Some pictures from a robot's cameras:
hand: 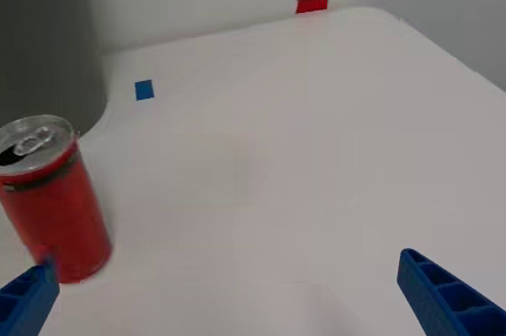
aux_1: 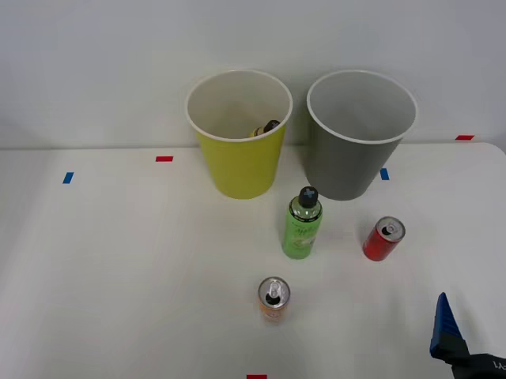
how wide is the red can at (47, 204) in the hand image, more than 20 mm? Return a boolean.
True
